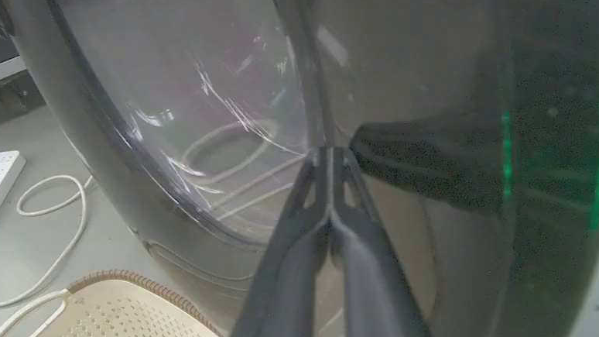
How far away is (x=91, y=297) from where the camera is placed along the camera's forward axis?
504 millimetres

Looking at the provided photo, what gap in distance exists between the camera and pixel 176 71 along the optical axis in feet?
1.140

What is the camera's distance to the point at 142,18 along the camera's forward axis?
329mm

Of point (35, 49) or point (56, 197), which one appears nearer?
point (35, 49)

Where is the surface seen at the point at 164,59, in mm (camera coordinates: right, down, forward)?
(-123, -99, 344)

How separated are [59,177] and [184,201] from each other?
0.681 metres

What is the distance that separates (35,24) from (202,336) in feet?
1.233

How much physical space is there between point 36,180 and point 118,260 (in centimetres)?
34.9

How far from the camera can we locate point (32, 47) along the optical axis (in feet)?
1.128

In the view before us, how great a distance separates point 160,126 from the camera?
0.353 meters

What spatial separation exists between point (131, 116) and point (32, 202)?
2.066 feet

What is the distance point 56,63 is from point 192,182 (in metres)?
0.165

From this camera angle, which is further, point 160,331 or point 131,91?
point 160,331

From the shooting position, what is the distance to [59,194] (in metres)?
0.830

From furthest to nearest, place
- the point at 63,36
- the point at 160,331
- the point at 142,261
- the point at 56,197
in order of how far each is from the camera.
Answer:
the point at 56,197, the point at 142,261, the point at 160,331, the point at 63,36

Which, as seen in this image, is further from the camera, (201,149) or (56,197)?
(56,197)

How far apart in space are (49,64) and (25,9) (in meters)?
0.049

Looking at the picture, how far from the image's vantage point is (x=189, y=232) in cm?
32.3

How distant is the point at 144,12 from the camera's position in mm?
327

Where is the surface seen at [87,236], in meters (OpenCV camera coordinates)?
(-0.398, 0.127, 0.742)

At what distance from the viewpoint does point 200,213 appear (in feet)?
1.053

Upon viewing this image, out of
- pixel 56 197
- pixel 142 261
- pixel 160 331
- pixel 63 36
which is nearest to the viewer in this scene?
pixel 63 36

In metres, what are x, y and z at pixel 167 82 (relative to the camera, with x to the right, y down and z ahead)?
(-0.121, -0.079, 0.349)
